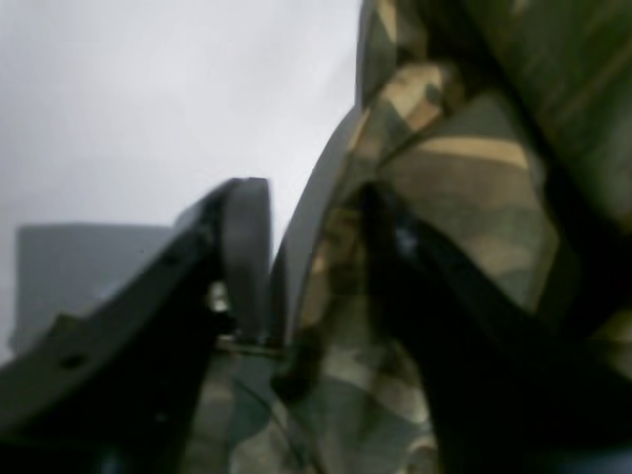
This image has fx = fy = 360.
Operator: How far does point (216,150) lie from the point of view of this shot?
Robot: Somewhere near 12 centimeters.
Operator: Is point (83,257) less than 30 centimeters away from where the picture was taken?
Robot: yes
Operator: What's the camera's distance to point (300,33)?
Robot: 12 centimeters from the camera.
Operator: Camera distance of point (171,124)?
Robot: Close to 12 centimeters.
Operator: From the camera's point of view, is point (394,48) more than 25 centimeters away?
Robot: no
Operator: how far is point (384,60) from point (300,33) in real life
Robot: approx 3 centimeters
